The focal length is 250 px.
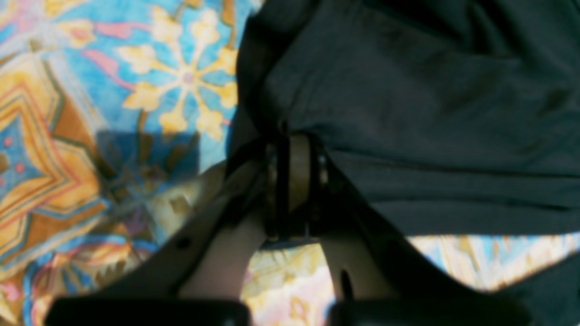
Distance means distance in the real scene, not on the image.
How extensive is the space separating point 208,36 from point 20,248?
133mm

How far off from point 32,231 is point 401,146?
192 millimetres

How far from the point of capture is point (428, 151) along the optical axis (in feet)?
0.489

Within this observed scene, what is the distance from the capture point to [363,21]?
134mm

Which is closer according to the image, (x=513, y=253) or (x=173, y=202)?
(x=173, y=202)

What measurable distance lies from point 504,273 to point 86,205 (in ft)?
0.831

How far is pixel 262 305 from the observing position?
147 millimetres

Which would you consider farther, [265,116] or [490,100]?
[490,100]

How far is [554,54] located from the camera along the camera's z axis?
0.157 metres

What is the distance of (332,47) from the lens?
0.424ft

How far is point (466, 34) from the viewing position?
14.6 cm

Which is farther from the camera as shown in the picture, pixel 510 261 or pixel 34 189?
pixel 510 261

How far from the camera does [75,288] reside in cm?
11.9

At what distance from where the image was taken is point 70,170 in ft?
0.369

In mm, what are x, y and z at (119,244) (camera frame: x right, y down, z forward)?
(-87, 39, 121)

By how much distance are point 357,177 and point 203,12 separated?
0.116m

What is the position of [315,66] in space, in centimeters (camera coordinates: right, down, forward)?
(1.1, -5.1, 12.7)

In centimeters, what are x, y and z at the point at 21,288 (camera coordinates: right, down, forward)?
(-12.9, 5.8, 11.3)

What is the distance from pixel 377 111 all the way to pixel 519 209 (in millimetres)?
128

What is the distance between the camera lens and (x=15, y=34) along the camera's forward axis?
0.101 metres

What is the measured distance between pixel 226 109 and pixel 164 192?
0.171 feet
